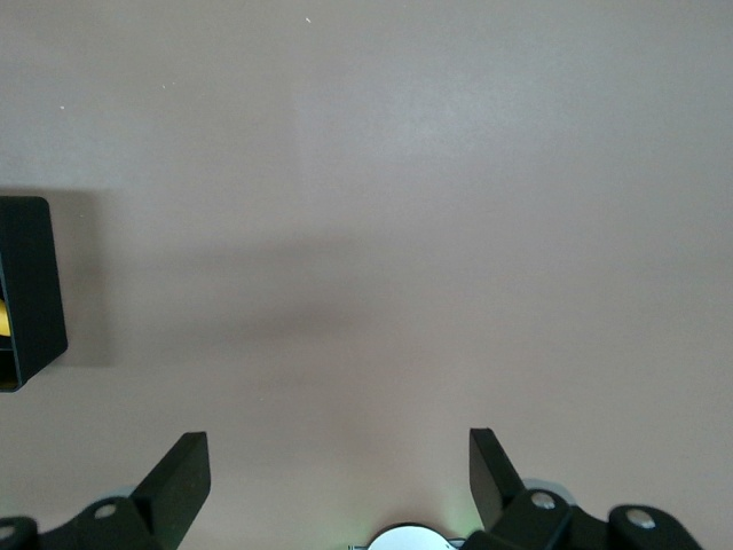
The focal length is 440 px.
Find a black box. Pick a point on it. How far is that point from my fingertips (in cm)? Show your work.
Where the fingertips would meet: pixel (340, 438), depth ≈ 16.4 cm
Black box: pixel (29, 272), depth ≈ 54.3 cm
Forward = object depth - fingertip depth = 54.3 - 16.4 = 37.9 cm
Right of the fingertips ≈ -41.0 cm
Down from the fingertips ≈ -6.6 cm
Straight-line distance = sqrt(forward^2 + right^2 + down^2) = sqrt(37.9^2 + (-41.0)^2 + (-6.6)^2) = 56.2 cm
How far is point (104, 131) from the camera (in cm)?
56.9
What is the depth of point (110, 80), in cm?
55.4
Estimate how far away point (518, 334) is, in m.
0.626
